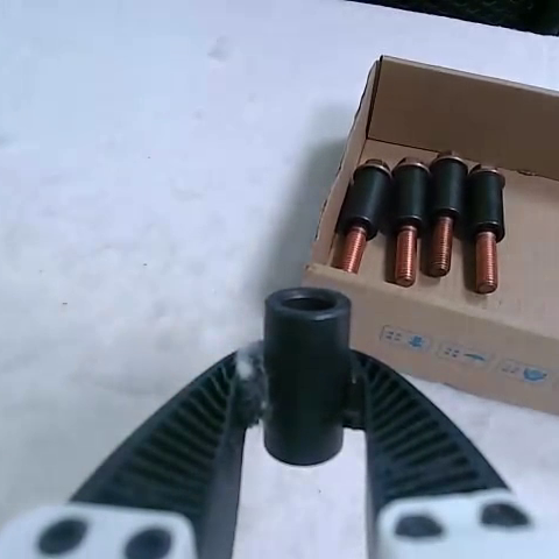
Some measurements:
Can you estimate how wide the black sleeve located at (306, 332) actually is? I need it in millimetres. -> A grasp on the black sleeve located at (306, 332) requires a jaw opening of about 20 mm.
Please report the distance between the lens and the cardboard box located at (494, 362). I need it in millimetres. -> The cardboard box located at (494, 362) lies at roughly 186 mm from the camera.
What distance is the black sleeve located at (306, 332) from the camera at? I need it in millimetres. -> The black sleeve located at (306, 332) lies at roughly 115 mm from the camera.
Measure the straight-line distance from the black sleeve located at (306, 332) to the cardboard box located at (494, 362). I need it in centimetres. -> The segment joining the black sleeve located at (306, 332) and the cardboard box located at (494, 362) has a length of 9.6 cm.
